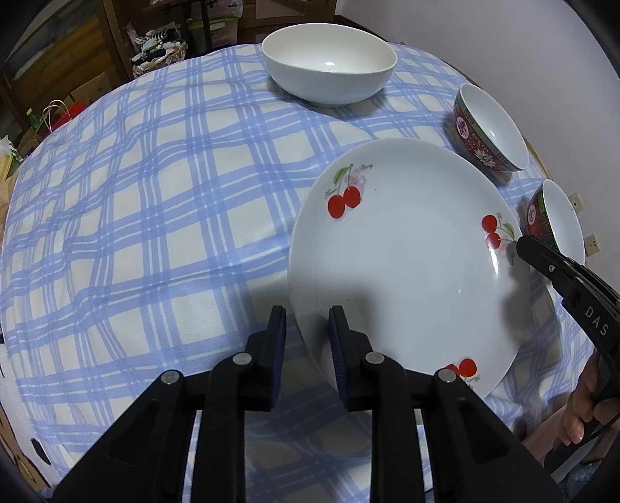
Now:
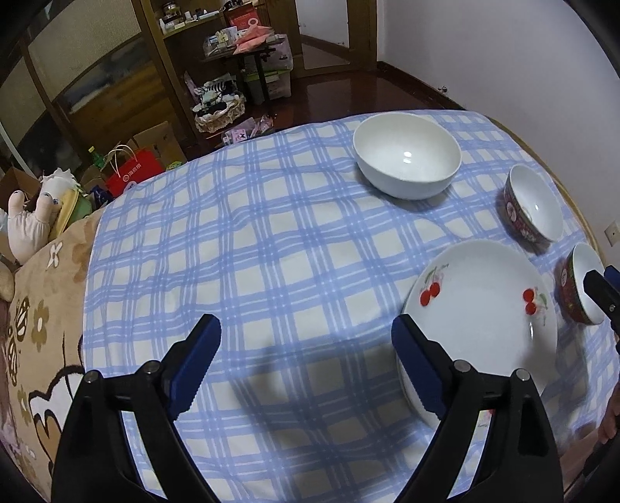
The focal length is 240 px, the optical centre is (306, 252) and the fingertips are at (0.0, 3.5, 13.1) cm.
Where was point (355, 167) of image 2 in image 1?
[269, 78]
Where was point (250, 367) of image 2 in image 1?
[111, 305]
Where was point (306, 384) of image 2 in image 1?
[171, 326]
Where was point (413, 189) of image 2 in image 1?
[330, 89]
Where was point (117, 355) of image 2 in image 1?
[19, 311]
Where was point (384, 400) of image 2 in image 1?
[284, 357]
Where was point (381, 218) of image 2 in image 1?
[287, 119]
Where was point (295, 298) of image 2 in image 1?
[170, 216]
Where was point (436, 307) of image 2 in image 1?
[357, 224]
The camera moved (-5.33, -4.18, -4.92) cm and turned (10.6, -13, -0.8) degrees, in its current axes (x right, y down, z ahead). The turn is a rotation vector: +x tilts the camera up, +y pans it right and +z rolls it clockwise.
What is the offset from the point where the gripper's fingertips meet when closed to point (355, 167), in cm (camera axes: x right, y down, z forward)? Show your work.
Same point in image 1: (269, 78)
Lens distortion: too large to triangulate
Depth by eye ≈ 31.1 cm
Right of the camera ≈ 6.8 cm
Down from the camera ≈ -11.6 cm
Offset = (right, down, depth) − fingertips = (6.8, -11.6, 31.1) − (0.0, 3.5, 13.1) = (6.8, -15.1, 18.0) cm
Between the fingers? no
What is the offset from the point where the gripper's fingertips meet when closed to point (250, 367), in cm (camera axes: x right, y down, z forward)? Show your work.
Same point in image 1: (111, 305)
Lens distortion: too large to triangulate
Depth by eye ≈ 18.6 cm
Right of the camera ≈ -4.8 cm
Down from the camera ≈ 10.0 cm
Offset = (right, down, depth) − fingertips = (-4.8, 10.0, 18.6) − (0.0, 3.5, 13.1) = (-4.8, 6.5, 5.5) cm
Between the fingers? no
